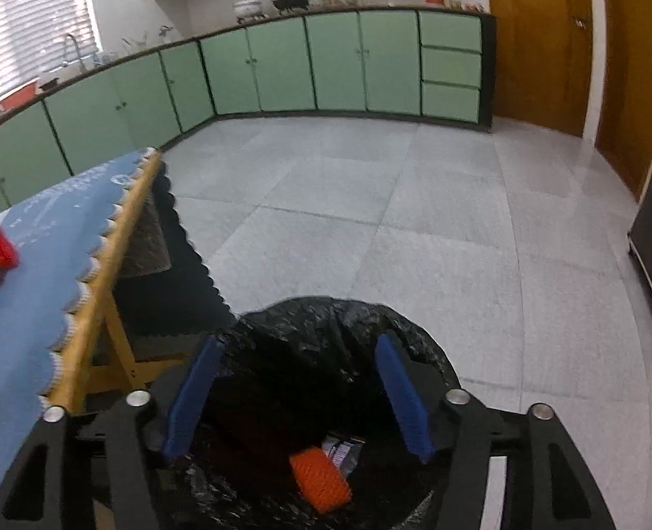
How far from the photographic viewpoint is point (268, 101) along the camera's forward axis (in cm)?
209.9

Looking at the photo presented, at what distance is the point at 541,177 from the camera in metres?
1.262

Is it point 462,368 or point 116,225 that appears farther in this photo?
point 462,368

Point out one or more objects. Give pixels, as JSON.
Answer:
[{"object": "bin", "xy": [423, 356]}]

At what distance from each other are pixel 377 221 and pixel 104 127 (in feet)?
5.575

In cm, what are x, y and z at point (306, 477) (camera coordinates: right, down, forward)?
(-2.3, 32.9, 40.2)

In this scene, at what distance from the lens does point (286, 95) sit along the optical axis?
202.1 cm

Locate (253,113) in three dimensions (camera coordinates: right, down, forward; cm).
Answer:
(-55.8, -120.0, 222.1)

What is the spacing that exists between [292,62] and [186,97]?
2.838 feet

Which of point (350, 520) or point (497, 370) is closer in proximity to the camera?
point (350, 520)

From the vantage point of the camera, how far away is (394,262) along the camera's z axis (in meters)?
0.921

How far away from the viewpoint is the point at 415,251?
95.1 cm

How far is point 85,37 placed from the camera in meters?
1.333

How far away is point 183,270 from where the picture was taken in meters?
0.611

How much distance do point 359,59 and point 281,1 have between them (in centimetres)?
78.8

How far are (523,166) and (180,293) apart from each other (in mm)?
1650

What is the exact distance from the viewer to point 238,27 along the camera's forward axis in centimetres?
171.8
